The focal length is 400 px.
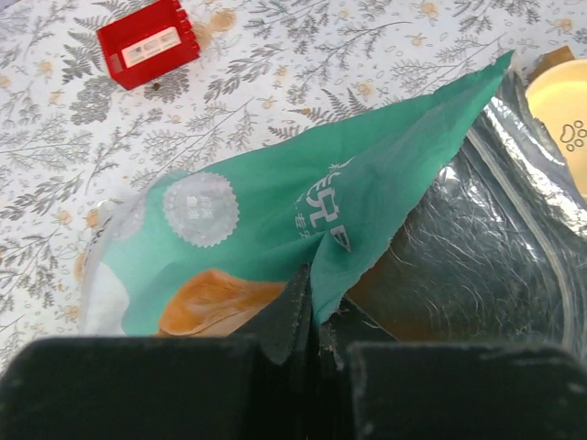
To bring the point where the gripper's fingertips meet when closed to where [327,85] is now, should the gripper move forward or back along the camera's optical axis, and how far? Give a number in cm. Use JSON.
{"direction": "forward", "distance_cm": 28.5}

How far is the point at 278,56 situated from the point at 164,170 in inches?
7.20

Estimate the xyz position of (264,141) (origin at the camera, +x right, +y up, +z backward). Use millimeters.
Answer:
(-31, 86, -437)

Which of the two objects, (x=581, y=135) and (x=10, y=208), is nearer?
(x=581, y=135)

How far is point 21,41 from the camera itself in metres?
0.524

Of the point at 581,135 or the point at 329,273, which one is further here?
the point at 581,135

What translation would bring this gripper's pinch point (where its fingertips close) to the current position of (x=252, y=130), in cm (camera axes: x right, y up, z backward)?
(-5.3, 11.9, -29.3)

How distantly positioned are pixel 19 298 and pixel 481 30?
590mm

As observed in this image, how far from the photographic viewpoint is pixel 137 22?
1.538 ft

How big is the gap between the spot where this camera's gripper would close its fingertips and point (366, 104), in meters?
0.317

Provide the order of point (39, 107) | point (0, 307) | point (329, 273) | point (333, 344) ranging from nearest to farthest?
point (333, 344) < point (329, 273) < point (0, 307) < point (39, 107)

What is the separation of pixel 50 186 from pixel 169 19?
0.240m

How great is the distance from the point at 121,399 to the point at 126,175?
47.0 centimetres

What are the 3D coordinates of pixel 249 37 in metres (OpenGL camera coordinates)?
(-0.051, 0.212, -0.463)

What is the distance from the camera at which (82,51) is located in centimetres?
50.4

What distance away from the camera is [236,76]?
45.8 centimetres

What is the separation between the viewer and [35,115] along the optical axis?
0.501 m

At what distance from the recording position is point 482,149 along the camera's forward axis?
116 mm

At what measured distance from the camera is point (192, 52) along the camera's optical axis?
46.1 centimetres

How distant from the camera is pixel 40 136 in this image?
1.621 feet

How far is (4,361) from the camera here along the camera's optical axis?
1.483 ft

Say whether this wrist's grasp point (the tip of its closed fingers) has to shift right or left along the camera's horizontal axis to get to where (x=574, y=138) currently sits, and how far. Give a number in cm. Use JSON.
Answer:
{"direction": "right", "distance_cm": 25.5}

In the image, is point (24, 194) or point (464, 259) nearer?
point (464, 259)

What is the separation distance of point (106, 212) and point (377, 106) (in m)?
0.323

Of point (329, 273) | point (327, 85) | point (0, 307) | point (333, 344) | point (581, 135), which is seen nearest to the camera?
point (333, 344)

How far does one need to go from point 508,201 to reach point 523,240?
0.52 inches

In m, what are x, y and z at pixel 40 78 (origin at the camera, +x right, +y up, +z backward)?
(-0.312, 0.175, -0.509)
